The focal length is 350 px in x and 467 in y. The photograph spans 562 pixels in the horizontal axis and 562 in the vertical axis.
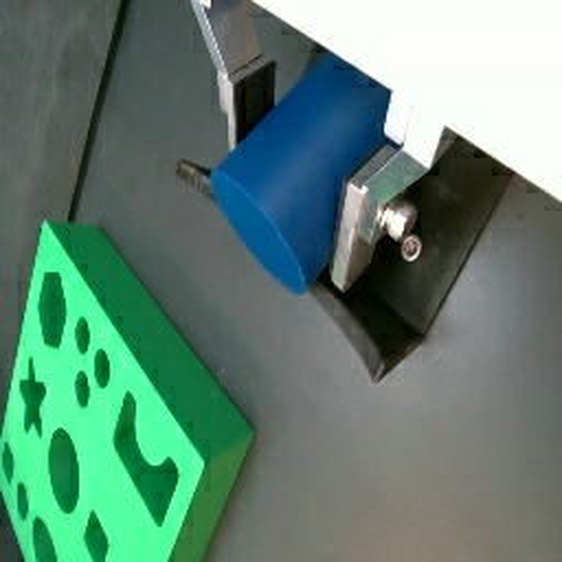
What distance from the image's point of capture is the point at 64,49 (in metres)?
0.311

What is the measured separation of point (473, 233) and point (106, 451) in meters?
0.257

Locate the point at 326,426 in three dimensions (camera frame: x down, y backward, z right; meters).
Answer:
(0.065, -0.208, 0.031)

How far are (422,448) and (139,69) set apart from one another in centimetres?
31.4

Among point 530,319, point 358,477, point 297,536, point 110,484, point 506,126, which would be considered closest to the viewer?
point 506,126

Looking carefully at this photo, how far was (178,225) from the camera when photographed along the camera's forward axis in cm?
27.8

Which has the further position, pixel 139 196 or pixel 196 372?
pixel 139 196

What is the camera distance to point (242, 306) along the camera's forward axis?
9.54 inches

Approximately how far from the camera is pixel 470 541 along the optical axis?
0.166 meters

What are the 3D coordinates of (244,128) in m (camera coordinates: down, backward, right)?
(-0.052, -0.155, -0.013)

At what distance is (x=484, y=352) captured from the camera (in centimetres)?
16.3

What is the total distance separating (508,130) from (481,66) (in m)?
0.010

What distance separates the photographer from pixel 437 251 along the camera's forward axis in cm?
16.7

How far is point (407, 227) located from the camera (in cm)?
11.0

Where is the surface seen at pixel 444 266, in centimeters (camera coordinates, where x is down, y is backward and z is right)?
(-0.6, -16.6, 8.2)

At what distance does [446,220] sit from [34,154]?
14.59 inches

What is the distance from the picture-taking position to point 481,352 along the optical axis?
163 millimetres

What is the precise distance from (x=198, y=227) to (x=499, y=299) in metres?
0.199

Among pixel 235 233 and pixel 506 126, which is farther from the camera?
pixel 235 233

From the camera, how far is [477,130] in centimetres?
6.8

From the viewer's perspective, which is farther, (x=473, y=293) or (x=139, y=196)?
(x=139, y=196)

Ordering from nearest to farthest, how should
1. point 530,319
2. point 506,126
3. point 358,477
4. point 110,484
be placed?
point 506,126 < point 530,319 < point 358,477 < point 110,484

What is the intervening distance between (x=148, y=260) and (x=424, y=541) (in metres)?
0.253
